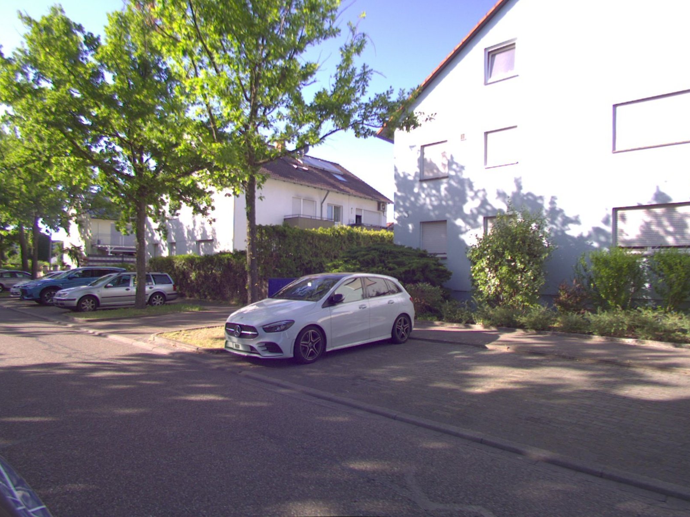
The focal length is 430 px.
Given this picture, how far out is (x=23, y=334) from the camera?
35.0ft

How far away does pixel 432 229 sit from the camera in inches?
601

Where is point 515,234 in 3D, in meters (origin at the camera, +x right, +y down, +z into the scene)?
(4.47, -0.62, 11.25)

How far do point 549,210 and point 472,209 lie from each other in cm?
237

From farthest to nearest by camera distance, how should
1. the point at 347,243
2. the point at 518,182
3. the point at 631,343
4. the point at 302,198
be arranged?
the point at 302,198, the point at 347,243, the point at 518,182, the point at 631,343

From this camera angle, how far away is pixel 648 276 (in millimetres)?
11023

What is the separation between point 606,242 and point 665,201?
1600 millimetres

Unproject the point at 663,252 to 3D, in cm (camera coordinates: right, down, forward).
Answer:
(778, -15, 1053)

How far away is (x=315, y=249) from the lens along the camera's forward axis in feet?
64.3

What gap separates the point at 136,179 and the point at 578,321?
15765 millimetres

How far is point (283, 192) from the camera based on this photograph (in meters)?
26.1

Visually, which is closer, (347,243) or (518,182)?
(518,182)

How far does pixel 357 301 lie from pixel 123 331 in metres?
6.90

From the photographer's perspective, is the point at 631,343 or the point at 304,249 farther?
the point at 304,249

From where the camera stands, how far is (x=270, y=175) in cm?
1045

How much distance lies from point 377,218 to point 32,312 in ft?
74.8

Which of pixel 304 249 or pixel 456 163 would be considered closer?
pixel 456 163

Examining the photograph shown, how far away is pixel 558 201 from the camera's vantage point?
1251 cm

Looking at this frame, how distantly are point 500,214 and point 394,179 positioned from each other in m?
4.38

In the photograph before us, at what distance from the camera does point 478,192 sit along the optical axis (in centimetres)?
1411

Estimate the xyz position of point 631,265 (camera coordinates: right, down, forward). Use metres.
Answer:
(6.87, 0.16, 10.33)

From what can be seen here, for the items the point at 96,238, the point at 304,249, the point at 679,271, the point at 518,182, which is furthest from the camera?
the point at 96,238

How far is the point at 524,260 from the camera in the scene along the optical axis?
11.1m
